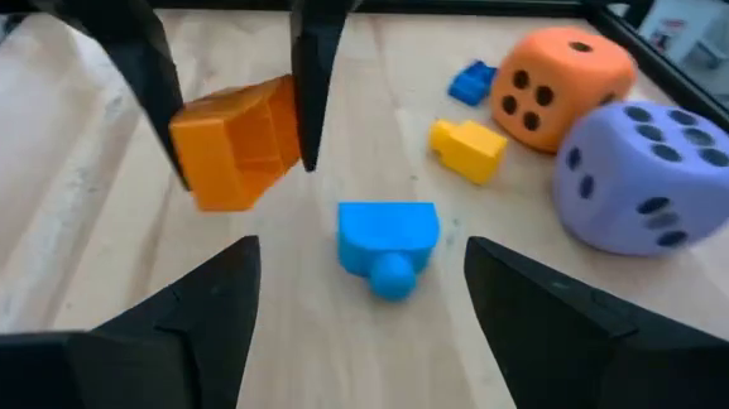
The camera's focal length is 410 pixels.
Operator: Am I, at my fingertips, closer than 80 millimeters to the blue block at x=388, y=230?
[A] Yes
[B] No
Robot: B
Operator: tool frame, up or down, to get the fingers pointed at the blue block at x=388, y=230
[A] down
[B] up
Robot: A
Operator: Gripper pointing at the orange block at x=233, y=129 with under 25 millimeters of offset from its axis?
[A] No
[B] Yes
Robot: A
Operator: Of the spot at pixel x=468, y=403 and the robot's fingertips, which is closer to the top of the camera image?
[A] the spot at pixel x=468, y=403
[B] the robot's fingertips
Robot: B
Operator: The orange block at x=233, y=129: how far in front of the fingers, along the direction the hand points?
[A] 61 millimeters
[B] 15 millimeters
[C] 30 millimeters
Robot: C
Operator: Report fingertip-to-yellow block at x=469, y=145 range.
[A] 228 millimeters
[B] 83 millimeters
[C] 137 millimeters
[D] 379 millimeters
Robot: A
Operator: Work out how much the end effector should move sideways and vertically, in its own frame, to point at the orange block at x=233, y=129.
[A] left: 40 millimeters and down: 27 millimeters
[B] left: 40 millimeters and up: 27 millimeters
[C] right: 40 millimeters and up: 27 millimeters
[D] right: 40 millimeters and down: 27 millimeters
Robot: B
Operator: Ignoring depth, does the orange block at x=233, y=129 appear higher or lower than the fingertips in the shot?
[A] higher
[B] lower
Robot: A
